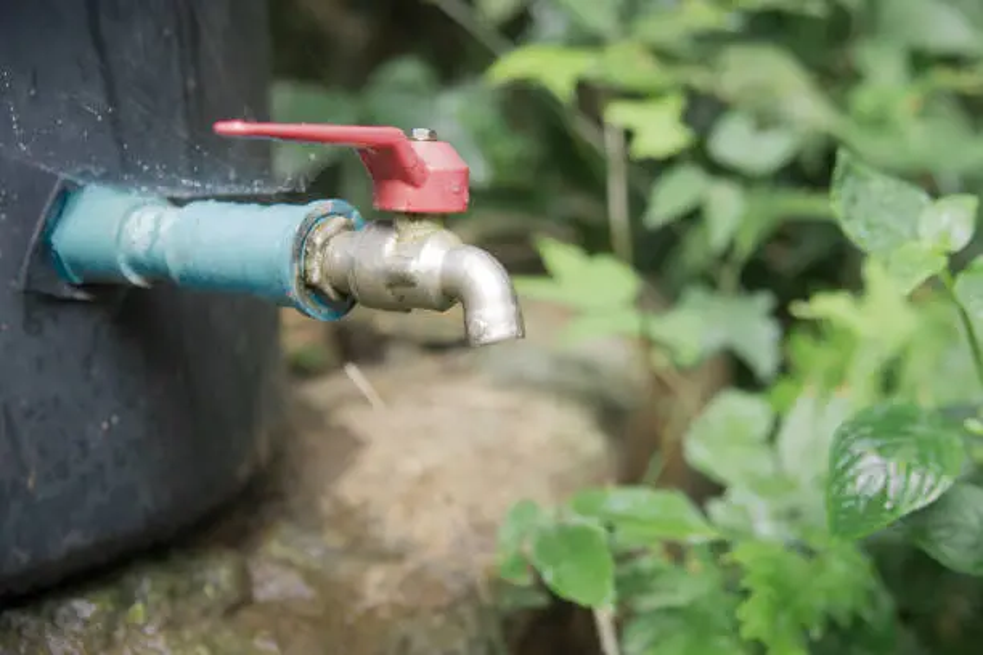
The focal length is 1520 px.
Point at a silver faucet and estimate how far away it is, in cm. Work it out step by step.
Location: (405, 236)
Edges: (222, 121), (521, 336)
Size in pixels = √((521 − 222)² + (336 − 121)²) = 368 px
True size ≈ 12.1 cm
Depth = focal length × true size ÷ size in pixels = 1520 × 12.1 ÷ 368 = 50.0 cm
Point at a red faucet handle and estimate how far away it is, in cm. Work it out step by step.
Location: (384, 162)
Edges: (220, 121), (468, 188)
Size in pixels = √((468 − 220)² + (188 − 121)²) = 257 px
True size ≈ 8.5 cm
Depth = focal length × true size ÷ size in pixels = 1520 × 8.5 ÷ 257 = 50.3 cm
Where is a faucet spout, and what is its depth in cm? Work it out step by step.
Location: (416, 275)
Edges: (309, 244), (518, 304)
Size in pixels = √((518 − 309)² + (304 − 244)²) = 217 px
True size ≈ 7.1 cm
Depth = focal length × true size ÷ size in pixels = 1520 × 7.1 ÷ 217 = 49.7 cm
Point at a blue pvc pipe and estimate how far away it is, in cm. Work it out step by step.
Location: (193, 244)
Edges: (48, 231), (360, 225)
Size in pixels = √((360 − 48)² + (231 − 225)²) = 312 px
True size ≈ 10.6 cm
Depth = focal length × true size ÷ size in pixels = 1520 × 10.6 ÷ 312 = 51.6 cm
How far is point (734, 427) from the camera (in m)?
0.725
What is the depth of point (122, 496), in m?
0.563
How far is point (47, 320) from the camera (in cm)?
53.3
